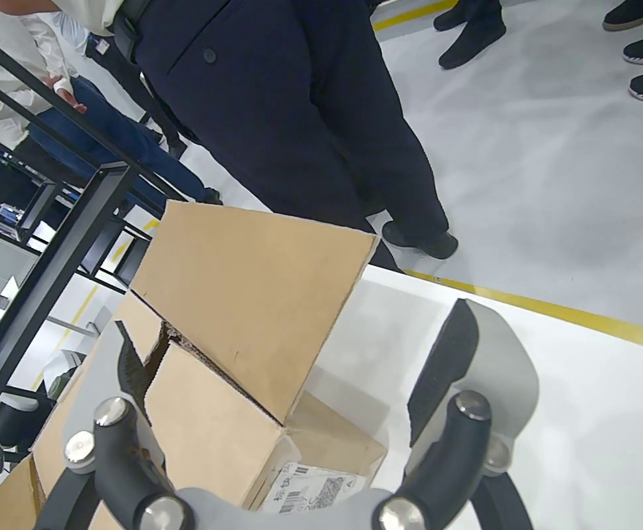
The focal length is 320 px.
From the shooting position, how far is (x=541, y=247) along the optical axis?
2.899 ft

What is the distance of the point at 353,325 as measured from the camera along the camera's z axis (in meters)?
0.361

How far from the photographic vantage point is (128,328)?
315 mm

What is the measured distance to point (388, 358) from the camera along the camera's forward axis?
0.323m

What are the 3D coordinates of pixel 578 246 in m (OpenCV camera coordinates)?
(0.662, -0.045, 0.835)

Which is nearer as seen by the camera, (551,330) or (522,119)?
(551,330)

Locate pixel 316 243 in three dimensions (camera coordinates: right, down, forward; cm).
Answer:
(-0.4, -1.1, 19.7)

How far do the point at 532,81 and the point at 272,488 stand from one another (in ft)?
4.965

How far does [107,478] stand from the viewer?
2.28 inches

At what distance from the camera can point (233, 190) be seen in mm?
1863

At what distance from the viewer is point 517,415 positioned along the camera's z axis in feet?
0.242

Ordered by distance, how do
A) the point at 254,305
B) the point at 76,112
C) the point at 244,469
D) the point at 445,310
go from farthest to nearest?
the point at 76,112 → the point at 445,310 → the point at 254,305 → the point at 244,469

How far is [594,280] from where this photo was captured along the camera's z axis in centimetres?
78.3

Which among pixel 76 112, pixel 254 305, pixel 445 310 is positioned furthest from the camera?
pixel 76 112

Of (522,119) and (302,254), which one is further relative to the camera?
(522,119)

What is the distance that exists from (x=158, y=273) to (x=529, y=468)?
0.363 metres

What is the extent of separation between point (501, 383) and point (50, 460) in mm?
426

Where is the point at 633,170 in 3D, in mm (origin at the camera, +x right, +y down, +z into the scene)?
(826, -250, 848)

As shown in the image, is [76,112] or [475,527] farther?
[76,112]

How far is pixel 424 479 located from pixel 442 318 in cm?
27.3

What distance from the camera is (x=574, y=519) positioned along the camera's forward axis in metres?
0.197

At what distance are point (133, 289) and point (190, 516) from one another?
0.348 meters

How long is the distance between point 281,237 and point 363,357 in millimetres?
181
